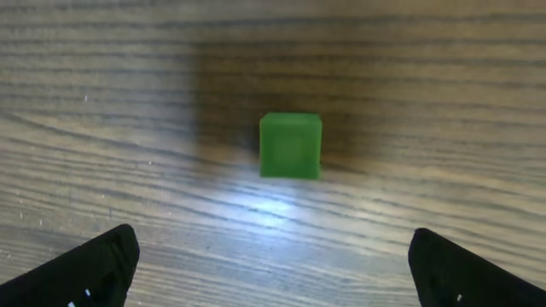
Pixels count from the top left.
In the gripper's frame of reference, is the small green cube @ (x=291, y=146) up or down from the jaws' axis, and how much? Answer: up by 2.2cm
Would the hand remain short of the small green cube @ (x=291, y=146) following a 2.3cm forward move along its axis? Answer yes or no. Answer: yes
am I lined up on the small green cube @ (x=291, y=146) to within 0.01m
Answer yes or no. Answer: no
